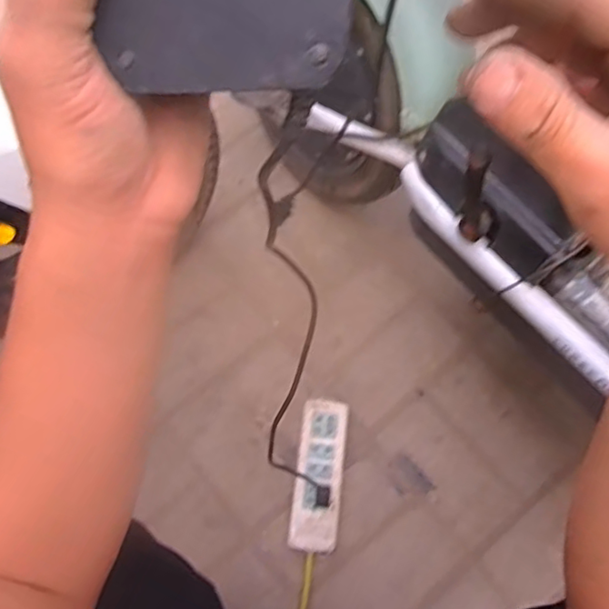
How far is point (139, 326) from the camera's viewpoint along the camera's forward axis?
25.3 cm

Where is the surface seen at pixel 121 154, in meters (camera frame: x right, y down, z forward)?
(-0.060, -0.050, 0.195)

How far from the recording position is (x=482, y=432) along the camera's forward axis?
0.776 meters

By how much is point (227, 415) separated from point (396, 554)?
0.289 metres

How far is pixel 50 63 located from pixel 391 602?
0.721m

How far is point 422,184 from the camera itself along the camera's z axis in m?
0.587

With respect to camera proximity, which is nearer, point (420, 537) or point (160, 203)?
point (160, 203)

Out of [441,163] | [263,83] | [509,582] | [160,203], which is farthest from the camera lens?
[509,582]

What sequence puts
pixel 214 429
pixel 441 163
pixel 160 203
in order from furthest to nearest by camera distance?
pixel 214 429
pixel 441 163
pixel 160 203

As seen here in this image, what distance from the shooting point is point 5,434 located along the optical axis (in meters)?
0.269

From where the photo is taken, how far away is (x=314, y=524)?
72.3cm

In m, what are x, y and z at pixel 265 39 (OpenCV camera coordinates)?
(-0.012, -0.083, 0.183)

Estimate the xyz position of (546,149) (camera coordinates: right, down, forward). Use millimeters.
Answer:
(79, -50, 187)

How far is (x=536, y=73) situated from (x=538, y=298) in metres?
0.403

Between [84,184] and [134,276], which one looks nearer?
[84,184]

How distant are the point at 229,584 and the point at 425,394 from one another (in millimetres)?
353

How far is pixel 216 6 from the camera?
0.179 m

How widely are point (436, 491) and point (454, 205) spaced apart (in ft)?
1.301

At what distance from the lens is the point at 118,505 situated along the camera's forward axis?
314 mm

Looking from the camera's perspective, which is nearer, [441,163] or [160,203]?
[160,203]

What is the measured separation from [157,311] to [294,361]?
1.881 ft

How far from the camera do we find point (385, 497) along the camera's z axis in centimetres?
76.1

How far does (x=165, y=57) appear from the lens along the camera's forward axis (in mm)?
185
